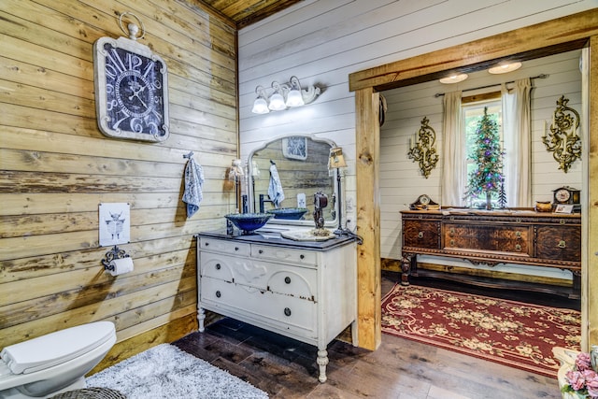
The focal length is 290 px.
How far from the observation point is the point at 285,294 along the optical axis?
211 centimetres

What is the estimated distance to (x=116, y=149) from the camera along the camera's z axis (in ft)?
7.02

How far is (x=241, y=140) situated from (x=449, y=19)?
6.70ft

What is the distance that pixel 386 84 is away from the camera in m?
2.21

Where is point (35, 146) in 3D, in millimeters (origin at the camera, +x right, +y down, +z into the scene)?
(-1587, -321, 1777)

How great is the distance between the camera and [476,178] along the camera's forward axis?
3.68 m

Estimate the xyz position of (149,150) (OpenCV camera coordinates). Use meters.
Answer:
(-1.18, -0.39, 2.34)

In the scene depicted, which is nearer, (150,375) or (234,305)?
(150,375)

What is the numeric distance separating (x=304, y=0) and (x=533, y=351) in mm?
3383

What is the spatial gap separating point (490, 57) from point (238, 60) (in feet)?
7.44

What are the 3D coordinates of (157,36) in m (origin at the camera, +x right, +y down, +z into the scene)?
(-1.15, -1.32, 2.39)

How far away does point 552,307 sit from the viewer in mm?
2979

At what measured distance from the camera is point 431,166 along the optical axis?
404cm

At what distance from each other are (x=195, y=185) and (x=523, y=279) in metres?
3.87

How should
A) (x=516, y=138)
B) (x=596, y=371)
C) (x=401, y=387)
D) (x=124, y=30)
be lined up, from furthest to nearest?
1. (x=516, y=138)
2. (x=124, y=30)
3. (x=401, y=387)
4. (x=596, y=371)

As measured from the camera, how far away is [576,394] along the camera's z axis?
1.14 meters

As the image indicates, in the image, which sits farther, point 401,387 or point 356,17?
point 356,17

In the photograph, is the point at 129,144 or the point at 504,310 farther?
the point at 504,310

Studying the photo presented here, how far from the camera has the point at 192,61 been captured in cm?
266

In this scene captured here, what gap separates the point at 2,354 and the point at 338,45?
9.42ft

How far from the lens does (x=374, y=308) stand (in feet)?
7.56

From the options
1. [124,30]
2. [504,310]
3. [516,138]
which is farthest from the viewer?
[516,138]

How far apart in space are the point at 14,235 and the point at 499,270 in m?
4.65
